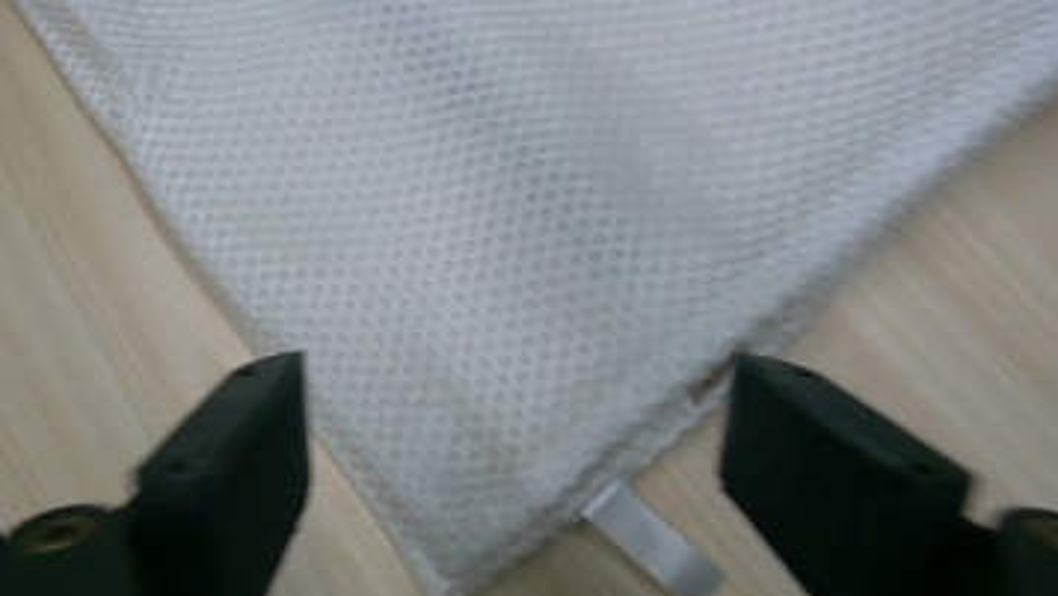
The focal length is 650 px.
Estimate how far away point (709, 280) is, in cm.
14.7
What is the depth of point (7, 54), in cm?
18.6
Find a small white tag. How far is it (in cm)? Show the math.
Pixel: (656, 544)
Opposite edges: (635, 564), (671, 525)
Span in pixels = √((671 - 635)² + (564 - 525)²) = 53 px
Actual span ≈ 1.2 cm
Distance = focal length · actual span / span in pixels = 650 · 1.2 / 53 = 14.7 cm
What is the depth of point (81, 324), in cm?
16.6
